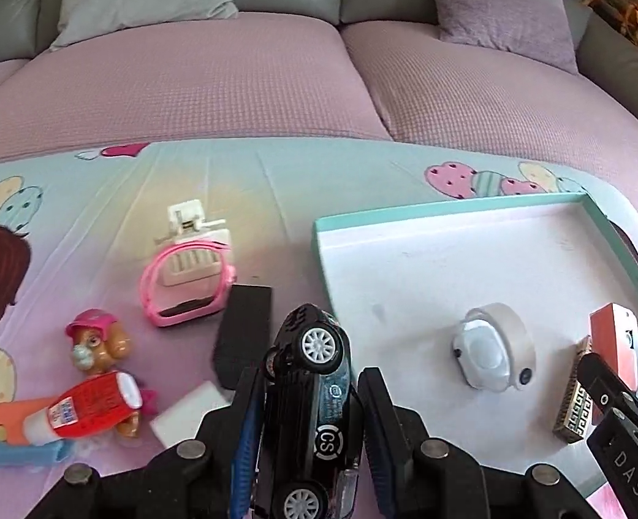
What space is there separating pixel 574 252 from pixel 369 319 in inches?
8.71

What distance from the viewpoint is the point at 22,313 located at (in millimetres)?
214

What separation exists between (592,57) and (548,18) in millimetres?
276

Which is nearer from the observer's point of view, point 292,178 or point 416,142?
point 292,178

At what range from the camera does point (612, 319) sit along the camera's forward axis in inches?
6.43

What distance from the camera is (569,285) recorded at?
0.273 meters

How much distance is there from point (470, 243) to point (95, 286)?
0.291 meters

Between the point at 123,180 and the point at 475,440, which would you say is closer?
the point at 475,440

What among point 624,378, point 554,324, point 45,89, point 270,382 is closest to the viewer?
point 270,382

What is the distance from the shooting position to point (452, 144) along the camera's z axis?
1.460 ft

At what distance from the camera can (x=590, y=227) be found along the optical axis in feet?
1.016

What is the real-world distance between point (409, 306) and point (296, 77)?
36.5 cm

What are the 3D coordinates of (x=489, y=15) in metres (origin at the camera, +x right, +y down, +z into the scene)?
(0.365, -0.524, 0.620)

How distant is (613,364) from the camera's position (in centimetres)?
15.3

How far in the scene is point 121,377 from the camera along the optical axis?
0.164m

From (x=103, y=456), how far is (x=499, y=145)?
53.0 cm

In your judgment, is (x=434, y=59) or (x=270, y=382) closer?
(x=270, y=382)

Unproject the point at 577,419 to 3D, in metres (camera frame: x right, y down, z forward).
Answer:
(0.170, 0.101, 0.187)

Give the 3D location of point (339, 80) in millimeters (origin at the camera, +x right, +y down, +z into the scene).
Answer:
(30, -254, 492)

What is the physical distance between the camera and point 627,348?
6.17 inches

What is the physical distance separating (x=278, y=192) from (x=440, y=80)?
365mm

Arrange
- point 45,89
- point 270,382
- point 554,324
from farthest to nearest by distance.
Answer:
point 45,89 > point 554,324 > point 270,382

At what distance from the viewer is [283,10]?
0.721 m
